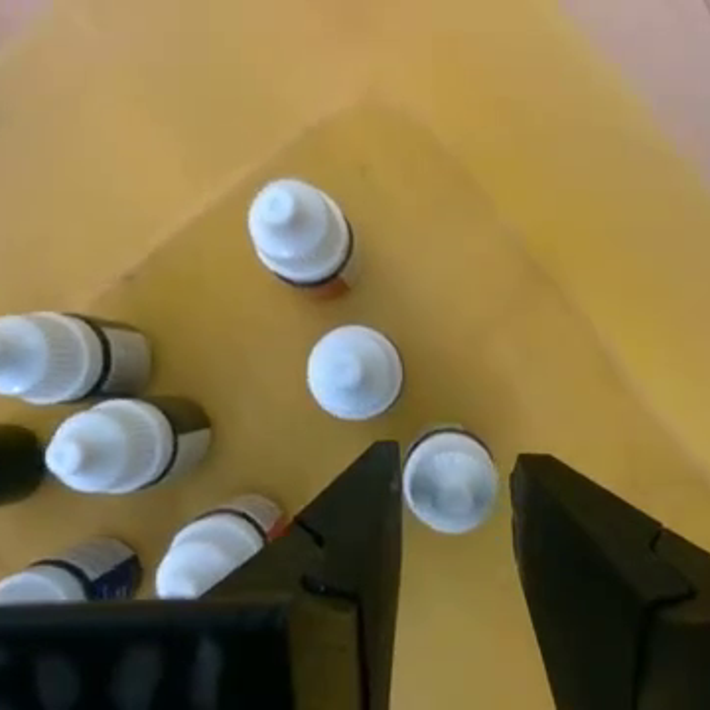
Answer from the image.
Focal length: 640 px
State whether the white cap seen at column 354, row 357 appears left or right of the gripper.

left

sideways move needed to align with the small white-capped bottle seen at column 52, row 357? No need to be exact.

left by 7 centimetres

Along the approach direction, how far is the small white-capped bottle seen at column 52, row 357 past the fingertips? No need to be exact.

1 centimetre

In the image seen by the wrist camera, must the arm shift upward or downward to aim at the white cap seen at column 354, row 357?

up

How far away does the white cap seen at column 354, row 357 sit from the point where this was shot? No need to be exact.

11 centimetres

